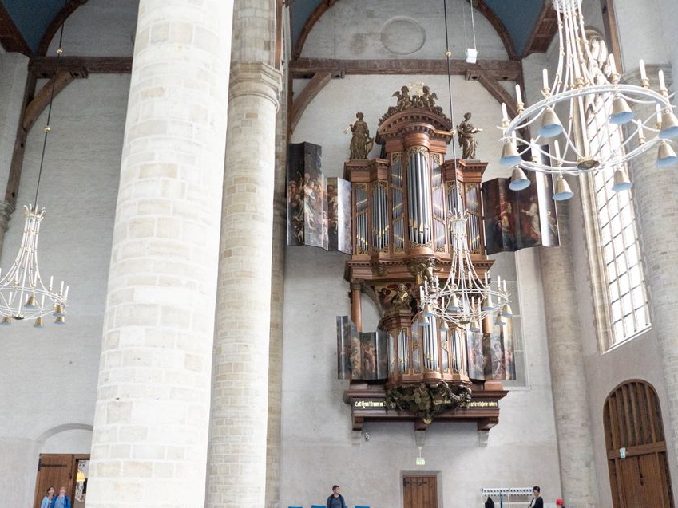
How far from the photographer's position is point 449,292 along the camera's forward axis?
11.4 metres

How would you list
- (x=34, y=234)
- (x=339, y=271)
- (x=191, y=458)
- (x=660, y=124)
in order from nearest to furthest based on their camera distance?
(x=191, y=458) → (x=660, y=124) → (x=34, y=234) → (x=339, y=271)

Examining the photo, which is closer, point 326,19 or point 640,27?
point 640,27

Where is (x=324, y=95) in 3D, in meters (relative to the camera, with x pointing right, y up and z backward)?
(-0.37, 4.14, -18.92)

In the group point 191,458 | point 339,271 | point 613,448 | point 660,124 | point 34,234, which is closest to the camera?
point 191,458

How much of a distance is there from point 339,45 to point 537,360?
31.5 feet

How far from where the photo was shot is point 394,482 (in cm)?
1586

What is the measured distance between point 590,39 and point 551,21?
168 centimetres

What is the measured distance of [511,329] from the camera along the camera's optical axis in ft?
50.2

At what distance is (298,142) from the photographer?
18.3 meters

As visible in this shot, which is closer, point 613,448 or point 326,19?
point 613,448

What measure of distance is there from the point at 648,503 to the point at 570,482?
2.48 metres

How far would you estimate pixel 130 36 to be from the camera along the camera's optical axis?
19.0 metres

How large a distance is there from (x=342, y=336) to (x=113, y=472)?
10728 millimetres

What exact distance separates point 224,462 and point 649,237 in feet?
25.8

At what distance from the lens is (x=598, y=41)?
16.2 meters

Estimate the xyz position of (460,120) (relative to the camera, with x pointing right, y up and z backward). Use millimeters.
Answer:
(3147, 3478, -18746)

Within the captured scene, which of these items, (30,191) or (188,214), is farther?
(30,191)

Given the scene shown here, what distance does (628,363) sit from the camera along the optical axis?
13984mm

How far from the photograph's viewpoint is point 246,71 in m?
11.5

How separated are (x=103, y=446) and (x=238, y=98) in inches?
299

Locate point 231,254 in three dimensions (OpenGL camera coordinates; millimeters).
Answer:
(-1529, 0, -10395)

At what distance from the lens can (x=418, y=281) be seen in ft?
49.5
